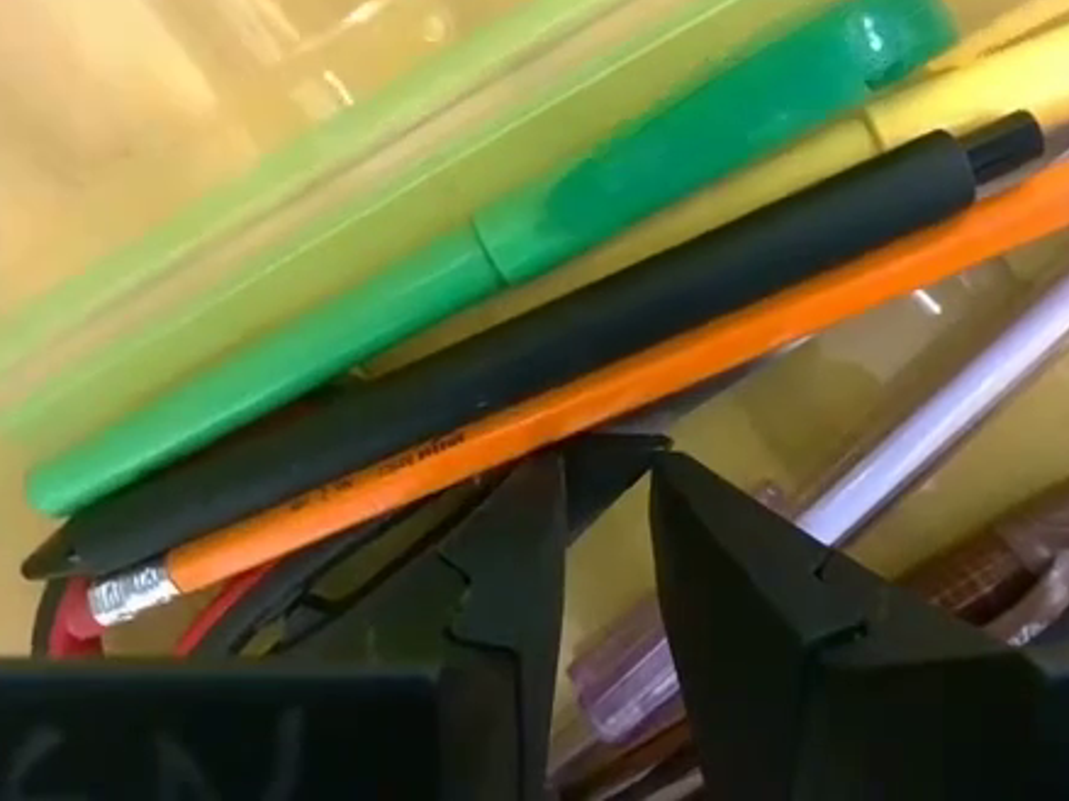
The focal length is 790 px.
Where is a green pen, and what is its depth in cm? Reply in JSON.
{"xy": [814, 71], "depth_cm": 9.4}
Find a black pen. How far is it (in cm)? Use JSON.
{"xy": [902, 191], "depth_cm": 9.1}
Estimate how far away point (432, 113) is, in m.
0.12
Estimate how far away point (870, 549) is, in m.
0.11
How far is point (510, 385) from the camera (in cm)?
10.2
